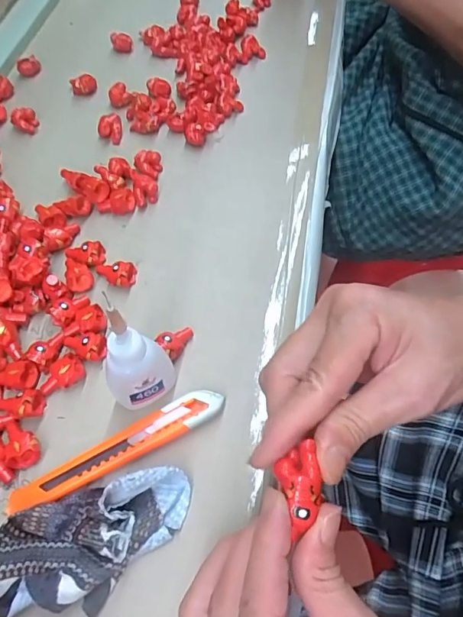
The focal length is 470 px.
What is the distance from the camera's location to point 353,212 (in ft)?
1.77

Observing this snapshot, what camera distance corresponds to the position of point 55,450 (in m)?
0.26

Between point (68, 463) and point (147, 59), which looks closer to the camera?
point (68, 463)

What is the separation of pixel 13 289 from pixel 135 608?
0.638ft

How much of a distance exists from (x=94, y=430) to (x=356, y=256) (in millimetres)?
412

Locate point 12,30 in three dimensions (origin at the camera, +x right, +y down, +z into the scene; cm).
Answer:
(-20.5, -26.0, 43.9)

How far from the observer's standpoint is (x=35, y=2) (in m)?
0.47

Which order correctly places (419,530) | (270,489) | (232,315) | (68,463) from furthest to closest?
(419,530), (232,315), (68,463), (270,489)

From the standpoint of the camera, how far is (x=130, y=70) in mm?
434

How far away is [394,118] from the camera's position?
52.1 cm

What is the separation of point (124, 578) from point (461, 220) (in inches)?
18.47

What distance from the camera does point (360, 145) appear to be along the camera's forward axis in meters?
0.52

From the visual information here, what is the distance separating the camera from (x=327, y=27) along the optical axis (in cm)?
50.4

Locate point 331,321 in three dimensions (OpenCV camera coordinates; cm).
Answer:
(4.2, 0.6, 19.9)

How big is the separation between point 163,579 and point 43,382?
127mm

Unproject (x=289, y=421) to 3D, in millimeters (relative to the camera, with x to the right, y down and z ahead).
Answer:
(24, 46, 190)

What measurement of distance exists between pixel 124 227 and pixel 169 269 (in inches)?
1.94

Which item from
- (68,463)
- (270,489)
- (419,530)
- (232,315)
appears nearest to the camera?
(270,489)

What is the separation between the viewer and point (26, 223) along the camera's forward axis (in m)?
0.32

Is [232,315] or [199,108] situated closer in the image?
[232,315]

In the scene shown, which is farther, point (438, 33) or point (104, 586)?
point (438, 33)

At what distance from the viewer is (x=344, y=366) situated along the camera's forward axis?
19.0cm

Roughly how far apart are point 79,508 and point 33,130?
29.8cm
